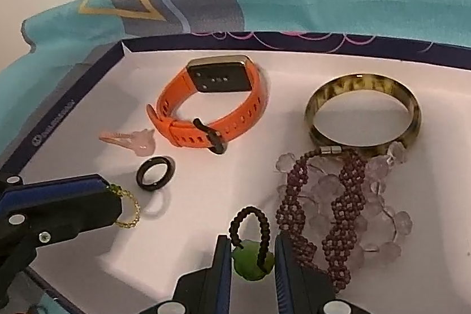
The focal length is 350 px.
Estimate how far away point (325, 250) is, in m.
0.129
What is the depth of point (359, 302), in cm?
11.9
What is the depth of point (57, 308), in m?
0.151
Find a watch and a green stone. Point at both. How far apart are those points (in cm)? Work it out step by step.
Watch: at (227, 73), depth ≈ 20.9 cm
Green stone: at (246, 267), depth ≈ 12.2 cm
Difference in the image plane ≈ 9.3 cm
Depth difference = 20.9 - 12.2 = 8.7 cm
Straight-line distance = sqrt(difference in the image plane^2 + depth difference^2) = sqrt(9.3^2 + 8.7^2) = 12.7 cm
